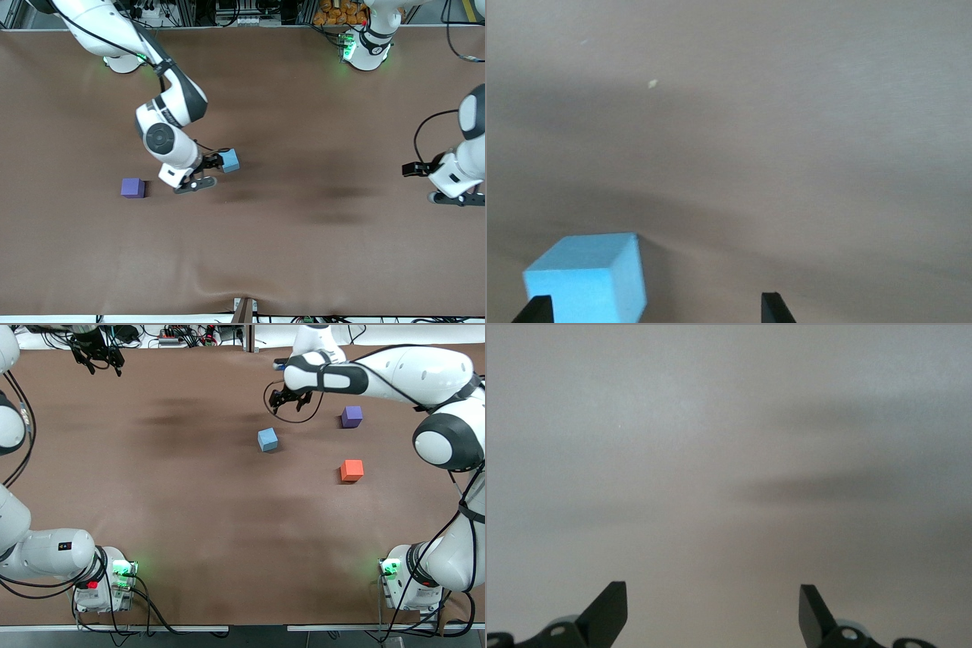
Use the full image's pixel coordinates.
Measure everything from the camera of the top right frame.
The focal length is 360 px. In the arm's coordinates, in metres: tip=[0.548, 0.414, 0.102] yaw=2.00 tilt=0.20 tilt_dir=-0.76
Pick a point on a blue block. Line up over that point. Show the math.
Blue block: pixel (588, 289)
Spot straight below the gripper: (690, 228)
Gap right in the picture: about -0.053 m
Gap up in the picture: about -0.020 m
Picture right, in the arm's axes = (cos(yaw), sin(yaw)) = (cos(2.00), sin(2.00)) = (-0.416, 0.909)
Picture up, in the arm's axes = (-sin(yaw), cos(yaw)) = (-0.909, -0.416)
Move = gap right * picture right + gap up * picture up = -0.053 * (-0.416, 0.909) + (-0.020) * (-0.909, -0.416) = (0.040, -0.040) m
Goal = tip + move = (0.548, 0.414) + (0.040, -0.040) = (0.588, 0.374) m
Distance to move = sqrt(0.040^2 + (-0.040)^2) = 0.057 m
Lined up before moving (within 0.02 m)? 0.057 >= 0.02, so no
